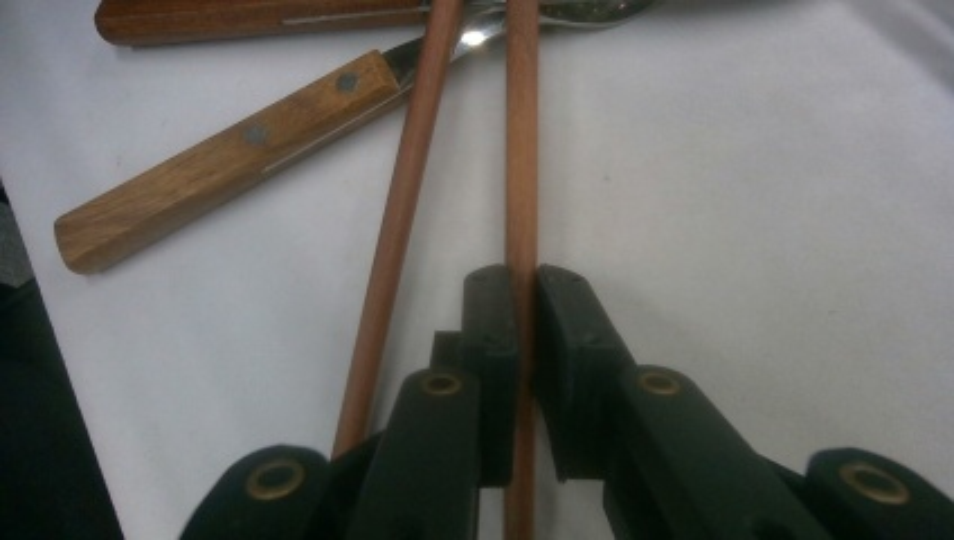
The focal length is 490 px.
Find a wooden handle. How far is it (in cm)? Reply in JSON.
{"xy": [138, 212], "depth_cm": 12.3}
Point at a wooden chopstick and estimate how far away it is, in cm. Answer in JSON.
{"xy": [442, 30], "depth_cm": 10.9}
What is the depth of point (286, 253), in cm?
12.6
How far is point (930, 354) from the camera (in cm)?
9.9
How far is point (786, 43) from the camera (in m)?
0.118
